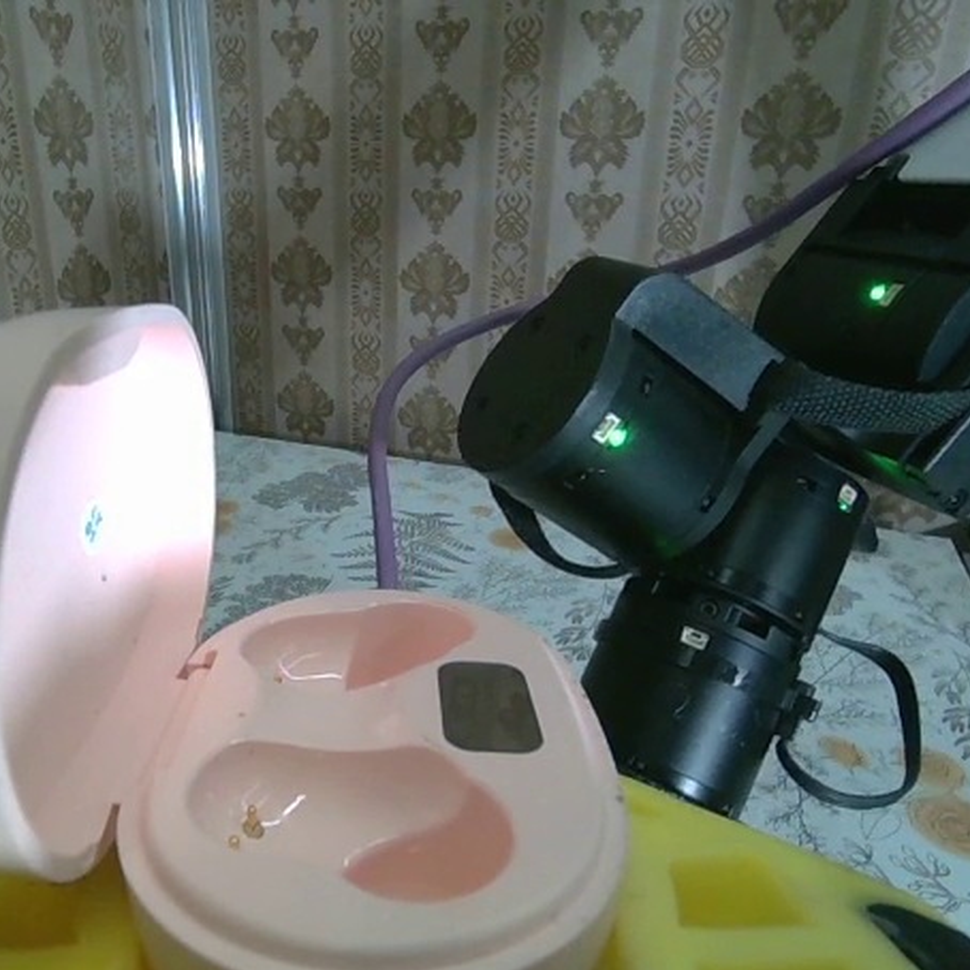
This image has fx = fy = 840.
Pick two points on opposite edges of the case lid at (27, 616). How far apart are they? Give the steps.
True span ≈ 3.9 cm
Opposite edges: (1, 869), (59, 312)
Span in pixels = √((59 − 1)² + (869 − 312)²) = 560 px
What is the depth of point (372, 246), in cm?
79.4
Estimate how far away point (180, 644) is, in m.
0.093
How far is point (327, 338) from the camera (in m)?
0.849
